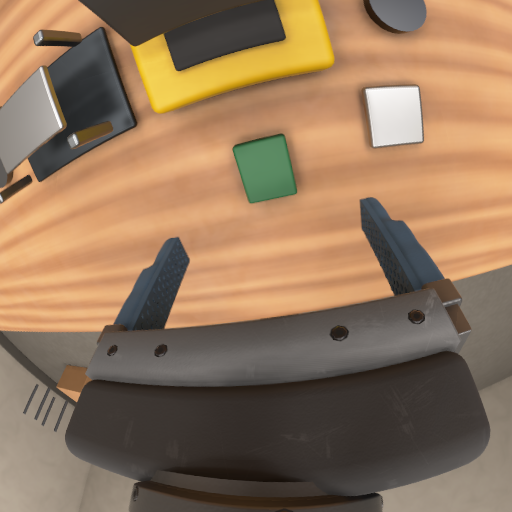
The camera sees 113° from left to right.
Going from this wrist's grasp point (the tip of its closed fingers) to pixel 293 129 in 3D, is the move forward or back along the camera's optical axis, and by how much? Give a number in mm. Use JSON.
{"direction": "forward", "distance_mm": 46}

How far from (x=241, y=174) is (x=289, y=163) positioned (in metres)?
0.042

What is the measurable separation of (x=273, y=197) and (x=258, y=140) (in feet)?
0.171

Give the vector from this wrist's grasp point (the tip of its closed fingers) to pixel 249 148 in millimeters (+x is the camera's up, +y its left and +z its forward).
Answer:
(73, 13, 46)

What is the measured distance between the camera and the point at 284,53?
0.445 ft

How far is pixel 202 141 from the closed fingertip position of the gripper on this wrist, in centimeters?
11.5

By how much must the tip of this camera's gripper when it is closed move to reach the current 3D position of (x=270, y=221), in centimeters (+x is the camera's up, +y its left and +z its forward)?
(1.9, -0.7, 10.0)

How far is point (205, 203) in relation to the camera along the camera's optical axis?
0.245 m

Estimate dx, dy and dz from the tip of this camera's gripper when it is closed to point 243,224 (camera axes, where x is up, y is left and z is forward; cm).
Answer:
(1.7, 2.0, 10.4)

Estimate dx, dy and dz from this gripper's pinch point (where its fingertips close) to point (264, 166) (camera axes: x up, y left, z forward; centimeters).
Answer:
(6.0, 0.0, 5.4)

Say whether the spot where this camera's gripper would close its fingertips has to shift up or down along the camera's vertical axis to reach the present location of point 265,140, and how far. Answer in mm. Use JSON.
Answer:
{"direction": "up", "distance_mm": 78}

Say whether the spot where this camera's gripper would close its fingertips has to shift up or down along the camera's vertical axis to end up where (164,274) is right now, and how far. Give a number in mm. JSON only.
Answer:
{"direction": "down", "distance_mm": 25}

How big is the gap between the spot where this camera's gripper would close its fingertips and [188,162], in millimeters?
119

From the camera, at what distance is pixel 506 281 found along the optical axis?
128.1 cm

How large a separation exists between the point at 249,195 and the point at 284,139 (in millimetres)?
58

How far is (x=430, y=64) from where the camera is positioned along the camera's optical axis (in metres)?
0.146

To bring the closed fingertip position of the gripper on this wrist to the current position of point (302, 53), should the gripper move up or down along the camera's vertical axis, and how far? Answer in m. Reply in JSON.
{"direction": "up", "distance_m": 0.120}

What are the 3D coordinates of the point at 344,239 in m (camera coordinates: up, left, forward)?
(0.017, -0.092, 0.260)

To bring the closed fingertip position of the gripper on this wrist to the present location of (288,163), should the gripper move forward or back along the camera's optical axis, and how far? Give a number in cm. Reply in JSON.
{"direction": "forward", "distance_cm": 5.2}

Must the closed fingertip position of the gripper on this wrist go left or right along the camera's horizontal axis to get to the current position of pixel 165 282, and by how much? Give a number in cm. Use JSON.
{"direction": "left", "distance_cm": 5.6}
